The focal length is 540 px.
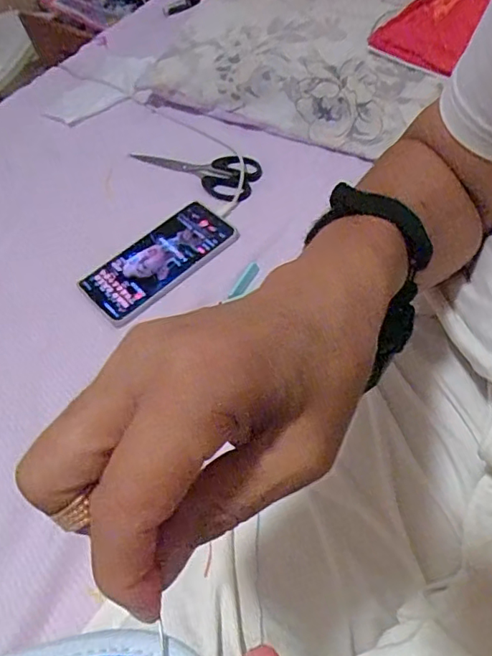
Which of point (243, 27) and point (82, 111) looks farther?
point (82, 111)

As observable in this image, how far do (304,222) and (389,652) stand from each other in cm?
41.1

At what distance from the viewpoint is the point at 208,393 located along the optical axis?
0.138m

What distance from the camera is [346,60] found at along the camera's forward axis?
629mm

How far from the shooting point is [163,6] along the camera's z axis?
3.349 ft

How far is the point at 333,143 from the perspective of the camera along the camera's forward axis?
2.064 feet

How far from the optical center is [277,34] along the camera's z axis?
0.653 meters

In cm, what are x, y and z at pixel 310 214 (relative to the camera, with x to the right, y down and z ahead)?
(7.1, -12.6, 58.5)

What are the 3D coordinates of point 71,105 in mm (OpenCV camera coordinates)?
(-257, -328, 780)

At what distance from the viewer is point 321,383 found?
6.28 inches

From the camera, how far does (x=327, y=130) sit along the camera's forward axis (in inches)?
24.85

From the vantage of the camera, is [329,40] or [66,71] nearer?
[329,40]

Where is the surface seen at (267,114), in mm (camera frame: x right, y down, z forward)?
(27, -267, 658)

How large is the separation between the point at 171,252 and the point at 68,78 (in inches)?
18.74

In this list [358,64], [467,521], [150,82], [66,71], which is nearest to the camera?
[467,521]

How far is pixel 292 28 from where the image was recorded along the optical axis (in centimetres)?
65.7

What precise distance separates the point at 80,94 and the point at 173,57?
17.8 cm

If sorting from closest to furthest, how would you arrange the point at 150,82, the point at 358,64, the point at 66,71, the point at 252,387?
the point at 252,387 < the point at 358,64 < the point at 150,82 < the point at 66,71

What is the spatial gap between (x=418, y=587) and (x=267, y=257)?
0.342 m

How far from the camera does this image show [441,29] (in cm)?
62.7

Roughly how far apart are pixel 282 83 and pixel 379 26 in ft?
0.446

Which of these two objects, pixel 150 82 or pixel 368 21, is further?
pixel 150 82

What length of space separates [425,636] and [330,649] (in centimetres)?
6.4
